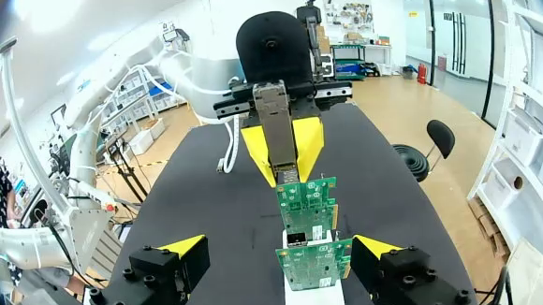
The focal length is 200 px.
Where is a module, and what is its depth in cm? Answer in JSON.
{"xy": [309, 212], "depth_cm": 23.4}
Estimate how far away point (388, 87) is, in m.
2.972
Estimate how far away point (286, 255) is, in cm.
15.2
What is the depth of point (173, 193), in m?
0.452
